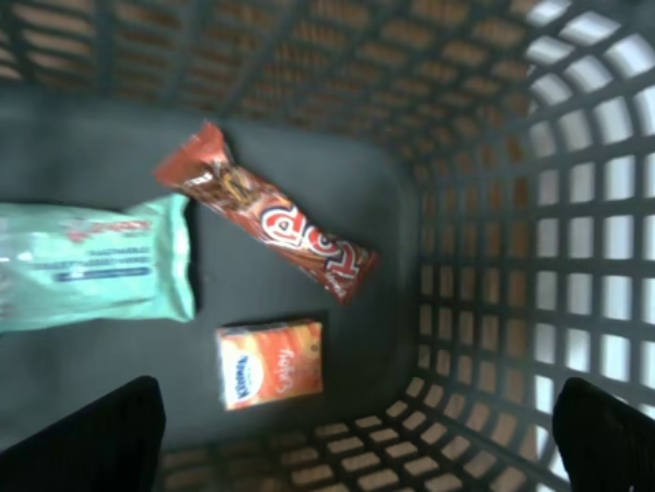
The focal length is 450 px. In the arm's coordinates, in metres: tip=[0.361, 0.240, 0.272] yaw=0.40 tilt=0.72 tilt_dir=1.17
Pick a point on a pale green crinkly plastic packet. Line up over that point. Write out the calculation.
Pale green crinkly plastic packet: at (41, 267)
Spot straight below the gripper: (170, 303)
Error right in the picture ≈ -0.068 m
Error up in the picture ≈ 0.023 m
Picture right, in the arm's axes = (cos(yaw), sin(yaw)) = (cos(0.40), sin(0.40)) = (0.921, 0.389)
Picture up, in the arm's axes = (-sin(yaw), cos(yaw)) = (-0.389, 0.921)
Move = error right × picture right + error up × picture up = -0.068 × (0.921, 0.389) + 0.023 × (-0.389, 0.921) = (-0.072, -0.005) m
Target = tip + move = (0.361, 0.240) + (-0.072, -0.005) = (0.289, 0.235) m
Length of the move = √((-0.072)² + (-0.005)²) = 0.072 m
Lined up already (within 0.02 m)? 0.072 ≥ 0.02, so no
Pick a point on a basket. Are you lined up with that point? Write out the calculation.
Basket: at (520, 138)
Spot straight below the gripper: (170, 303)
Error right in the picture ≈ 0.193 m
Error up in the picture ≈ 0.110 m
Picture right, in the arm's axes = (cos(yaw), sin(yaw)) = (cos(0.40), sin(0.40)) = (0.921, 0.389)
Picture up, in the arm's axes = (-sin(yaw), cos(yaw)) = (-0.389, 0.921)
Move = error right × picture right + error up × picture up = 0.193 × (0.921, 0.389) + 0.110 × (-0.389, 0.921) = (0.135, 0.176) m
Target = tip + move = (0.361, 0.240) + (0.135, 0.176) = (0.496, 0.416) m
Length of the move = √(0.135² + 0.176²) = 0.222 m
Lined up (within 0.02 m)? 0.222 ≥ 0.02, so no
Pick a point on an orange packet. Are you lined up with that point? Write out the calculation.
Orange packet: at (272, 357)
Spot straight below the gripper: (170, 303)
Error right in the picture ≈ 0.068 m
Error up in the picture ≈ -0.041 m
Picture right, in the arm's axes = (cos(yaw), sin(yaw)) = (cos(0.40), sin(0.40)) = (0.921, 0.389)
Picture up, in the arm's axes = (-sin(yaw), cos(yaw)) = (-0.389, 0.921)
Move = error right × picture right + error up × picture up = 0.068 × (0.921, 0.389) + (-0.041) × (-0.389, 0.921) = (0.079, -0.011) m
Target = tip + move = (0.361, 0.240) + (0.079, -0.011) = (0.440, 0.229) m
Length of the move = √(0.079² + (-0.011)²) = 0.080 m
Lined up (within 0.02 m)? 0.080 ≥ 0.02, so no
